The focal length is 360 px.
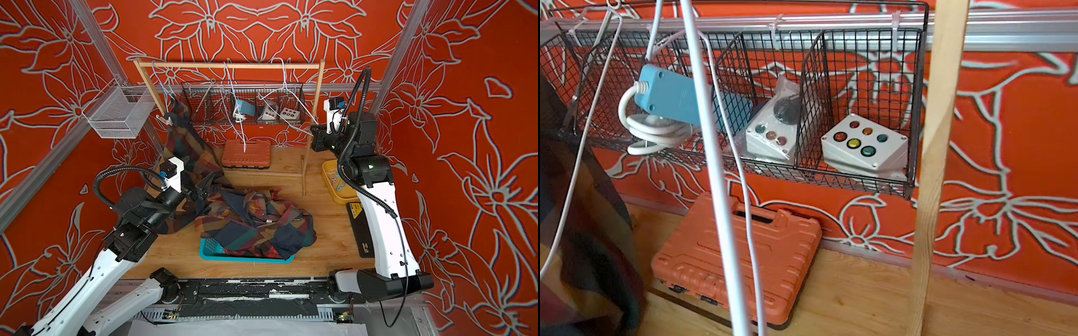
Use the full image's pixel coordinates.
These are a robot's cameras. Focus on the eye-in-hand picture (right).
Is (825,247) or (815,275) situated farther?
(825,247)

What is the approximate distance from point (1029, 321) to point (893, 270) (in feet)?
0.652

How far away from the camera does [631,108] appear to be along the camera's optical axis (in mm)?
394

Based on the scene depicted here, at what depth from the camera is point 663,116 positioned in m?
0.400

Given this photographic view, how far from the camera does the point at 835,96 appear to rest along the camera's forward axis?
1.663 ft

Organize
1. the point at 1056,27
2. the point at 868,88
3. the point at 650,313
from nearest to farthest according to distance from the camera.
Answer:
the point at 1056,27 → the point at 868,88 → the point at 650,313

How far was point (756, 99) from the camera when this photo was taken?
1.681ft

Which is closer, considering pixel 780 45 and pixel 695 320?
pixel 780 45

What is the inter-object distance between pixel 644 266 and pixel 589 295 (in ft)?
0.704

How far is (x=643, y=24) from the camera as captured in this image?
0.508 m

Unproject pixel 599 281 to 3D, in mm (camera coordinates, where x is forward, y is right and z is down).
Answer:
(519, -322, 161)

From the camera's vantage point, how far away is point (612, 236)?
58.7cm

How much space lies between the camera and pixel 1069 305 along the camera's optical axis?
0.584 m

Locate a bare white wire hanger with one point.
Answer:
[727,243]

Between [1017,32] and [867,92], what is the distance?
171 millimetres

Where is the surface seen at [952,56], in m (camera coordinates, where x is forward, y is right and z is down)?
(0.170, 0.062, -0.047)

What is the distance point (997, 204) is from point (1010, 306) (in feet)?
0.513

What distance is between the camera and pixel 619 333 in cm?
54.4
